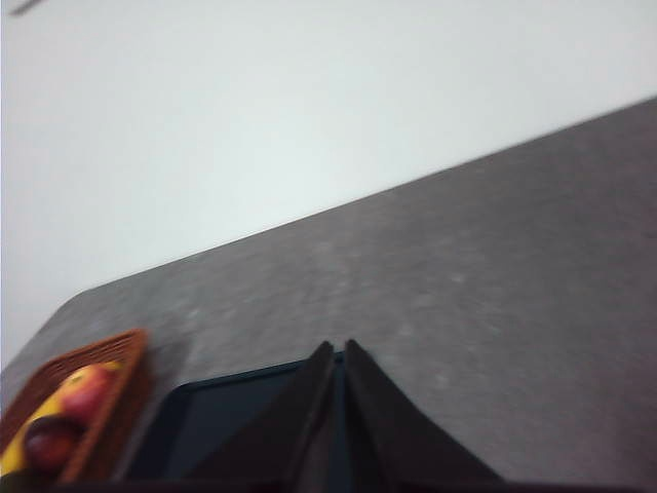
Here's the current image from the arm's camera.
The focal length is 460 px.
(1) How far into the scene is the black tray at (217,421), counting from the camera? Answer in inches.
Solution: around 19.5 in
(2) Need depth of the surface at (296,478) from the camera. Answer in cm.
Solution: around 7.2 cm
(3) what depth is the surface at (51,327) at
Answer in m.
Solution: around 0.907 m
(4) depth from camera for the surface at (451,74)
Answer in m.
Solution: around 0.668 m
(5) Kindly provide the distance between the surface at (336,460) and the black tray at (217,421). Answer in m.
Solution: around 0.163 m
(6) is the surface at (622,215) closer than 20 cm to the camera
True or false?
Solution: false
